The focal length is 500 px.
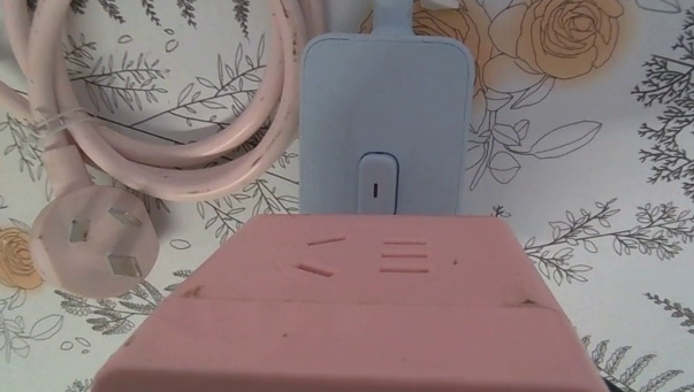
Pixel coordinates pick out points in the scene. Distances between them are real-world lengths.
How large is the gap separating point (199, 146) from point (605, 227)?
129 mm

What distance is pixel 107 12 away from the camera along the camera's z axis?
163mm

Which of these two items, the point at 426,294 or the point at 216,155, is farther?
the point at 216,155

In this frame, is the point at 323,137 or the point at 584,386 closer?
the point at 584,386

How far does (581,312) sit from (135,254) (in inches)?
5.72

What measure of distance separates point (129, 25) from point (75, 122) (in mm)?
36

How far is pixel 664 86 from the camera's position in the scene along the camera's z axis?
134mm

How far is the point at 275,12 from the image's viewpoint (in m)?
0.139

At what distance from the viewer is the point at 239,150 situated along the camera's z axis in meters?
0.165

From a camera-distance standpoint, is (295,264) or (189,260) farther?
(189,260)

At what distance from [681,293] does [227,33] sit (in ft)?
0.530

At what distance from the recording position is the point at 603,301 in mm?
153

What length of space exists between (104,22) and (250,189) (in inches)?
2.84

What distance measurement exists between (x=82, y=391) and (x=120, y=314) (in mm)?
46

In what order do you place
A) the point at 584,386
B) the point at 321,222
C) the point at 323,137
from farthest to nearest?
the point at 323,137, the point at 321,222, the point at 584,386

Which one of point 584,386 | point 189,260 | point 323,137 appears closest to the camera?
point 584,386

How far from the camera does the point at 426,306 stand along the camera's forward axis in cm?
6.7

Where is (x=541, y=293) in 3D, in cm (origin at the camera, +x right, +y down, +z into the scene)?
(2.8, 1.4, 7.1)

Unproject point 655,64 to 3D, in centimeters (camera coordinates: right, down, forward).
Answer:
(8.4, -3.6, 13.3)

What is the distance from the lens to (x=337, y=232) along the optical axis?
0.320 ft

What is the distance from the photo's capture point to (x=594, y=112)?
140mm

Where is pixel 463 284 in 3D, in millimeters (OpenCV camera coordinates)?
(17, 13, 73)

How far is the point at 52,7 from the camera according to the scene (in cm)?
14.8
